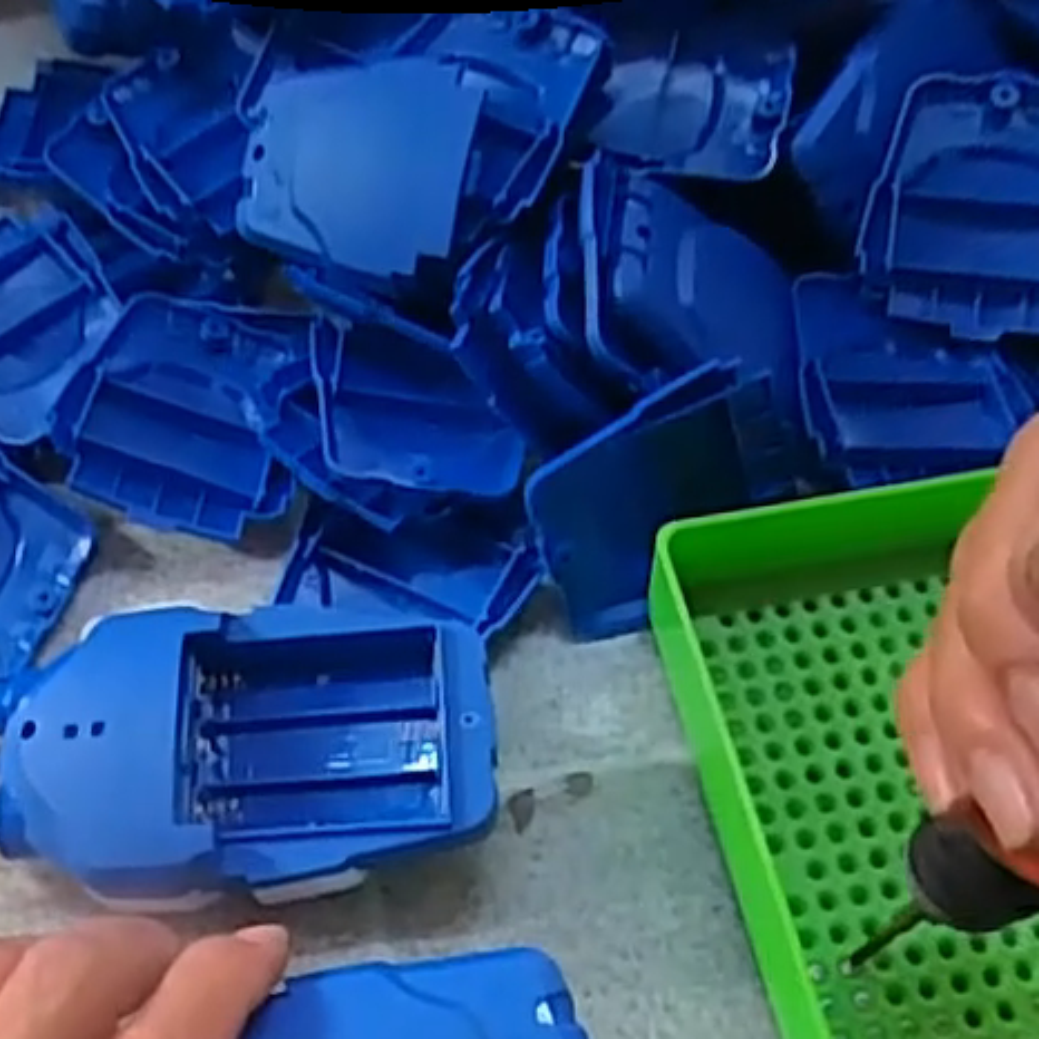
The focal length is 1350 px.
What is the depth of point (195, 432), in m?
0.337
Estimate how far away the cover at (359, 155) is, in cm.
34.2
